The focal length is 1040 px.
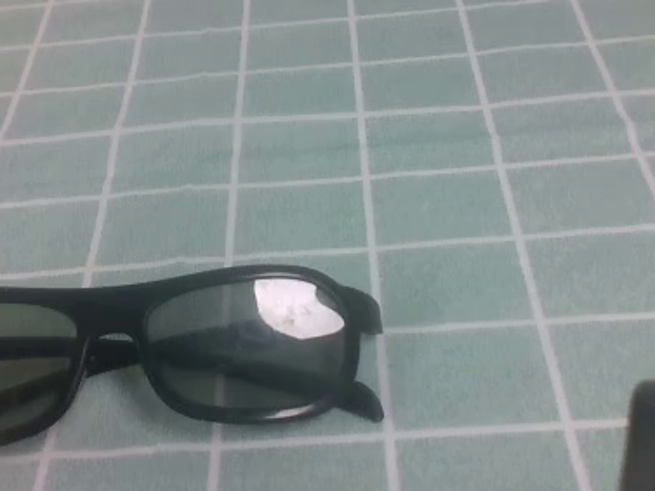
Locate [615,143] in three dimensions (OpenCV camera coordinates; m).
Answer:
(0.104, -0.037, 0.381)

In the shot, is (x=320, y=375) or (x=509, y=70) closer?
(x=320, y=375)

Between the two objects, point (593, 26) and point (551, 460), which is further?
point (593, 26)

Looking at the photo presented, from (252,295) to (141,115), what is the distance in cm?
14.0

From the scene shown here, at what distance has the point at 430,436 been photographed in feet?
0.932

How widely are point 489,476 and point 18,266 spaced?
0.576 feet

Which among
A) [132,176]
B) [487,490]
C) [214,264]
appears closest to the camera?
[487,490]

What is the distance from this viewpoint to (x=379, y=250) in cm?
34.5

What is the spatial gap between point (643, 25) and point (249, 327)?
0.775ft

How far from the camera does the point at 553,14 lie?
45.7 centimetres

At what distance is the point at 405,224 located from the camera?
0.355 metres

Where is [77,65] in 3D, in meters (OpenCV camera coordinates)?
(-0.109, -0.079, 0.456)

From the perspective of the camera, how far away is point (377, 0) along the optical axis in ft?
1.572

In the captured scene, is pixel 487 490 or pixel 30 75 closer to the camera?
pixel 487 490

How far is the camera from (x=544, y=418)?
28.7cm

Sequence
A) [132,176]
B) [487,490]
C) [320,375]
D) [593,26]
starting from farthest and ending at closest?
[593,26] → [132,176] → [320,375] → [487,490]

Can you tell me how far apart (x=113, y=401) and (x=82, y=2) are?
264 millimetres

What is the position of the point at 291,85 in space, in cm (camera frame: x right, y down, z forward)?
(-1.5, -6.6, 42.9)

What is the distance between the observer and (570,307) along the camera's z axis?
1.045 ft

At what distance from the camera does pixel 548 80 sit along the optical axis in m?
0.416

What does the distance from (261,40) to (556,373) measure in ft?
0.737

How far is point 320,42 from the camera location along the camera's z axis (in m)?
0.453

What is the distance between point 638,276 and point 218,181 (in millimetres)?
150
